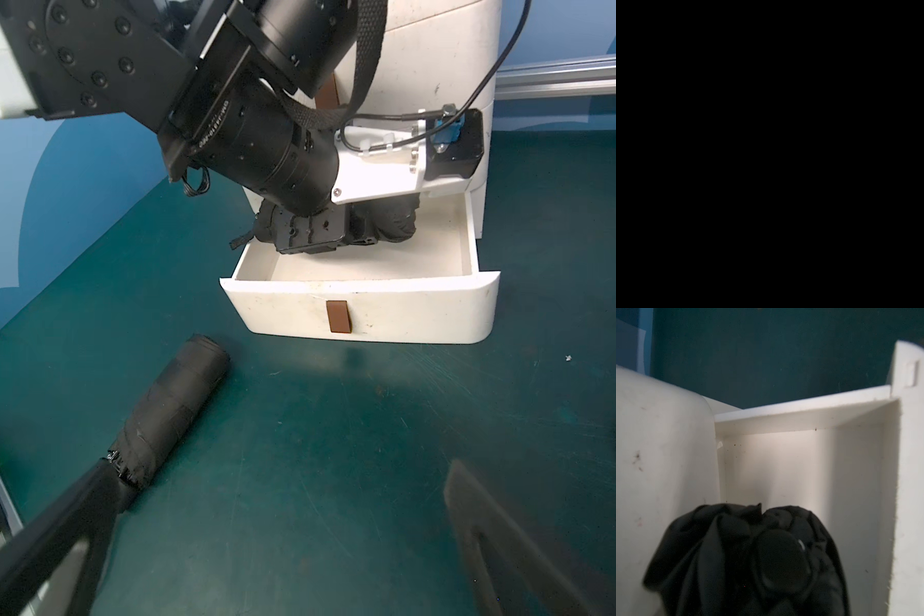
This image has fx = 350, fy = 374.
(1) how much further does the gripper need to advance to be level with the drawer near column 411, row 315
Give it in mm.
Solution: 222
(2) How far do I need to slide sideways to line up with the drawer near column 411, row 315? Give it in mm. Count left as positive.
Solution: -126
